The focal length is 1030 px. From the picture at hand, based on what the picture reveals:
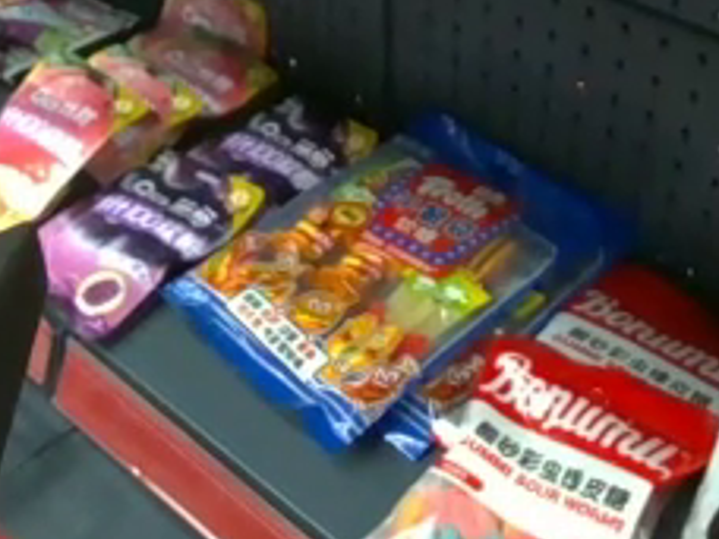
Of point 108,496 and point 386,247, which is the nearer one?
point 386,247

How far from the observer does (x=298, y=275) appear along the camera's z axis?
24.48 inches

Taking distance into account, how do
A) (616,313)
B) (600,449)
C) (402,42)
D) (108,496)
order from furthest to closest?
(108,496) > (402,42) > (616,313) > (600,449)

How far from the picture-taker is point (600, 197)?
2.214 ft

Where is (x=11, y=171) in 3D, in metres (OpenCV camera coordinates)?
(-0.244, -0.068, 0.726)

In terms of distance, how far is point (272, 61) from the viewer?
33.79 inches

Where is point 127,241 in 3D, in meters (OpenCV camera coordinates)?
(-0.150, -0.018, 0.674)

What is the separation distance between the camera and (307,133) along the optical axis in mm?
754

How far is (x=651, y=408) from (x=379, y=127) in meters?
0.35

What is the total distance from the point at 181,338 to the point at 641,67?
1.037 ft

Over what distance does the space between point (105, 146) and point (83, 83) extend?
0.07m

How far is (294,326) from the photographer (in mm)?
595

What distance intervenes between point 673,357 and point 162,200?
349 millimetres

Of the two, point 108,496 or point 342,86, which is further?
point 108,496

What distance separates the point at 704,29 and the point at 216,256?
1.027ft

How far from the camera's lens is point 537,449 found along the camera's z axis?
20.50 inches

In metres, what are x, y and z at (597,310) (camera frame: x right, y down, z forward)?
(0.144, 0.026, 0.626)

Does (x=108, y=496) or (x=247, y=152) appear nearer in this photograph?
(x=247, y=152)

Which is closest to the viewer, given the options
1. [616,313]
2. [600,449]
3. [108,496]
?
[600,449]

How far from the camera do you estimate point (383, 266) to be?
0.63 meters

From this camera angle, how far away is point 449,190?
66.9 cm

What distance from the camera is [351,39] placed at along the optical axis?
2.541ft

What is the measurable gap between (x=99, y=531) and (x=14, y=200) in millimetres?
417
